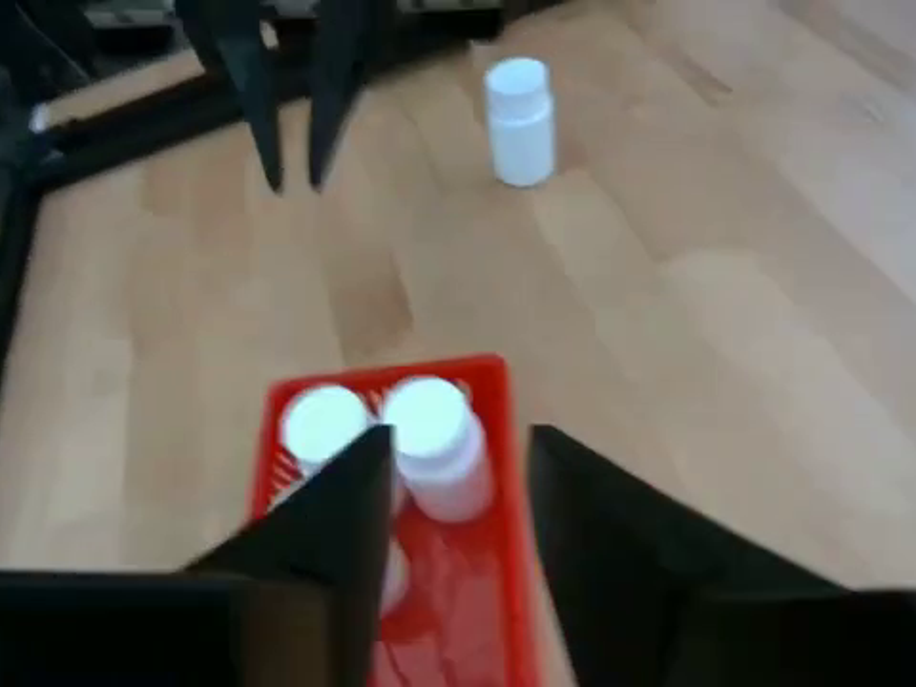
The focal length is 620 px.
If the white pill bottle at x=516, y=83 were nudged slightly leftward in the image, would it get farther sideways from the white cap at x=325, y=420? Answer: No.
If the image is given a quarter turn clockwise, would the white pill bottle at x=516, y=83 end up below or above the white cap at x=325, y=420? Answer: Below.
